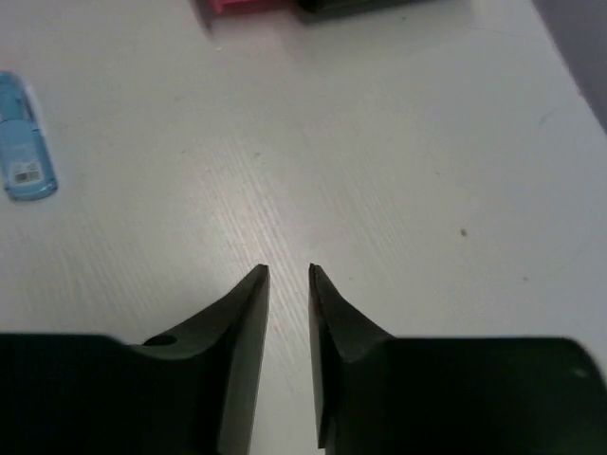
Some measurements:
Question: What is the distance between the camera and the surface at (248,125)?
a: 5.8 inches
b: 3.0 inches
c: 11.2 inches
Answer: c

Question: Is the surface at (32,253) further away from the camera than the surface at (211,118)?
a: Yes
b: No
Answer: b

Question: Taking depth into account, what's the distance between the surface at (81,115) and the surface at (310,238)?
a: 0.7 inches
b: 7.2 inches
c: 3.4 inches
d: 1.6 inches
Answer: b

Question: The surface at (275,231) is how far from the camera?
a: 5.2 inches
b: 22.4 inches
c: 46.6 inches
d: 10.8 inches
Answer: d

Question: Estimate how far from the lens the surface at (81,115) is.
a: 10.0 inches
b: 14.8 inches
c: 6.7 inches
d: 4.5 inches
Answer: a

